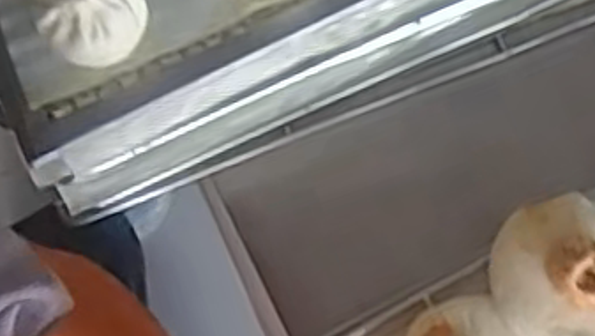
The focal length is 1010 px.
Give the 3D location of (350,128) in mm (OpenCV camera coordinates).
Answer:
(35, -26, 657)

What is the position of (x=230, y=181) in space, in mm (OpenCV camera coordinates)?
(-44, 8, 685)

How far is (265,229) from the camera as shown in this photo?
2.284 ft

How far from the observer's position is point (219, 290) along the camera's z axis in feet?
4.720

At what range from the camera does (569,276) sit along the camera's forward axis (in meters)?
0.536

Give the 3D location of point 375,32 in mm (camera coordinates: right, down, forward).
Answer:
(43, -75, 552)

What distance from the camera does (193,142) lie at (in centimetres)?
57.5

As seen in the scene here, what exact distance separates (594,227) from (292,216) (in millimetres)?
211

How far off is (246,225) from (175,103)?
186 millimetres

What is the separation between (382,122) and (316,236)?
0.309ft

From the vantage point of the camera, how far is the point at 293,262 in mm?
702

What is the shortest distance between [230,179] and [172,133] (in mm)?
135

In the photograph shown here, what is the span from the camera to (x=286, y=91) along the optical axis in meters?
0.564

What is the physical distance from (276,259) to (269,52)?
216 mm

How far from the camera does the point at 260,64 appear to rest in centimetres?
53.0

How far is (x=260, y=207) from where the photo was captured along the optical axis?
691 mm

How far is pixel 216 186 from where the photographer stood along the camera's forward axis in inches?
27.23
